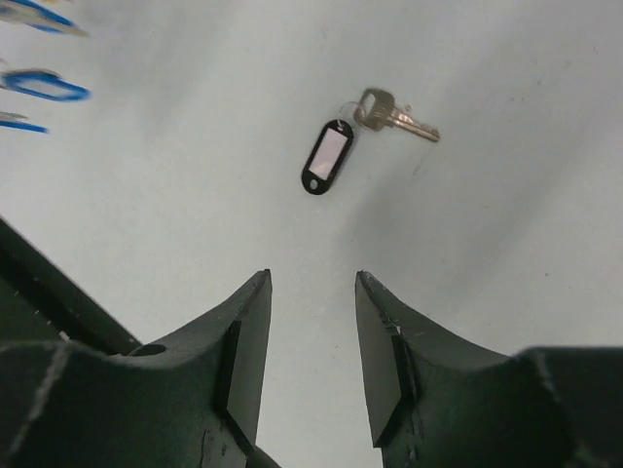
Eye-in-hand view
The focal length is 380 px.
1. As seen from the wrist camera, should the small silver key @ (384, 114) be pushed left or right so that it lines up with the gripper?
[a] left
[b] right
[a] left
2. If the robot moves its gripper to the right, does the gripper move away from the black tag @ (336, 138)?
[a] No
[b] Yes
[a] No
